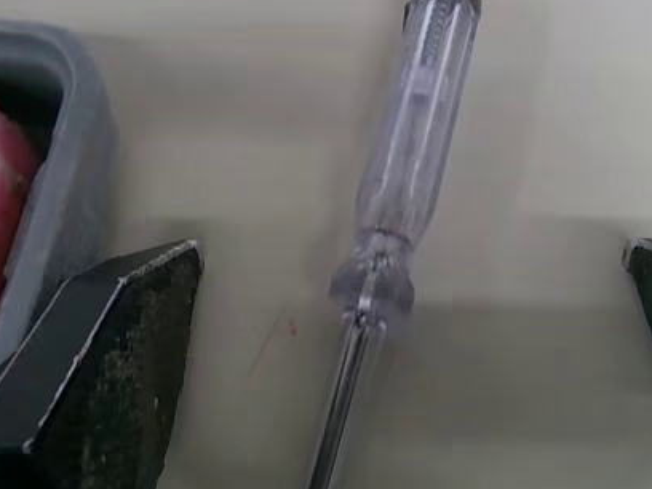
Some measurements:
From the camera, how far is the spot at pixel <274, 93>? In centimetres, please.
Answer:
about 11.7 centimeters
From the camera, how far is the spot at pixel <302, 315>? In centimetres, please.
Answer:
about 10.2 centimeters
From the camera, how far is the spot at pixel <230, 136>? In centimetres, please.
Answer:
about 11.5 centimeters
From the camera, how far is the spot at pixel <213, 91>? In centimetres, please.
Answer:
about 11.8 centimeters
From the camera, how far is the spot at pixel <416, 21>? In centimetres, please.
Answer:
about 11.2 centimeters
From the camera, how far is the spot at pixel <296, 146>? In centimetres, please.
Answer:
about 11.3 centimeters
